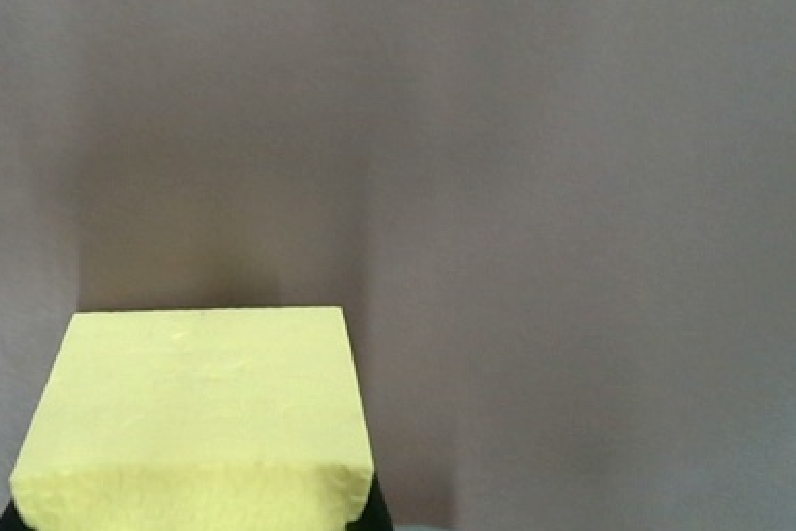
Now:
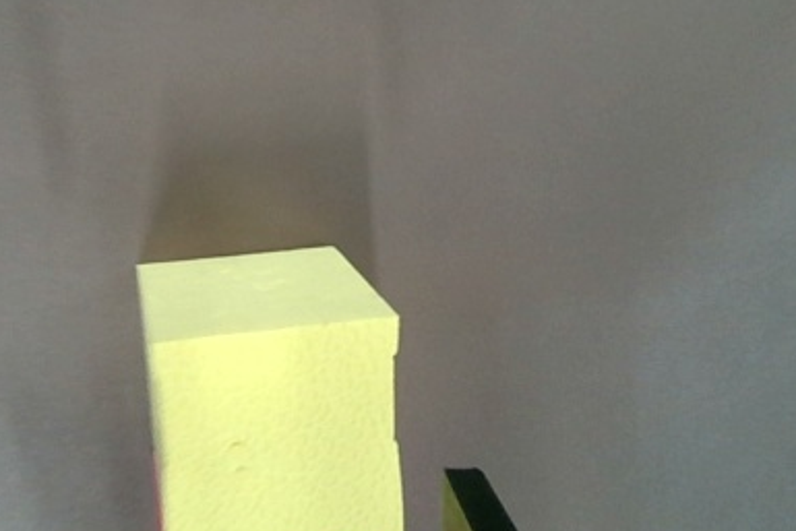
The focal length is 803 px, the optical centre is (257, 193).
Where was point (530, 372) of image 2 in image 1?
[652, 530]
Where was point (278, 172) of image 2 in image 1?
[353, 288]
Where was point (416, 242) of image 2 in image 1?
[521, 374]
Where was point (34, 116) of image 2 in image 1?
[52, 216]
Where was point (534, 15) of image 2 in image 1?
[688, 98]
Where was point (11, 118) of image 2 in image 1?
[24, 219]
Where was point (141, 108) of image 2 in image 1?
[186, 208]
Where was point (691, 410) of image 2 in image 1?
out of view
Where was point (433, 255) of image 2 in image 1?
[541, 389]
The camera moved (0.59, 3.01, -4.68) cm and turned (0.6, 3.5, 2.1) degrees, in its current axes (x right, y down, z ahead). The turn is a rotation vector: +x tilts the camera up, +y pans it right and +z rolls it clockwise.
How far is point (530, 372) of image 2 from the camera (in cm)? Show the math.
In image 1: (652, 530)
Lens distortion: small
Without the rotation = (652, 530) rotated by (-0.6, -3.5, -2.1) degrees = (606, 517)
Shift in y = 517 - 372 = 145 px
Pixels from centre = 517 - 193 = 324 px
Depth = (focal length × move down - pixels from centre × move ahead) / shift = (803 × 3.01 - 324 × (-4.68)) / 145 = (2417.03 - (-1516.32)) / 145 = 3933.35 / 145 = 27.1 cm
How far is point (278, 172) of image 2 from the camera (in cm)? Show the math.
In image 1: (353, 288)
Lens distortion: small
Without the rotation = (353, 288) rotated by (-0.6, -3.5, -2.1) degrees = (307, 293)
Shift in y = 293 - 172 = 121 px
Pixels from centre = 293 - 193 = 100 px
Depth = (focal length × move down - pixels from centre × move ahead) / shift = (803 × 3.01 - 100 × (-4.68)) / 121 = (2417.03 - (-468)) / 121 = 2885.03 / 121 = 23.8 cm
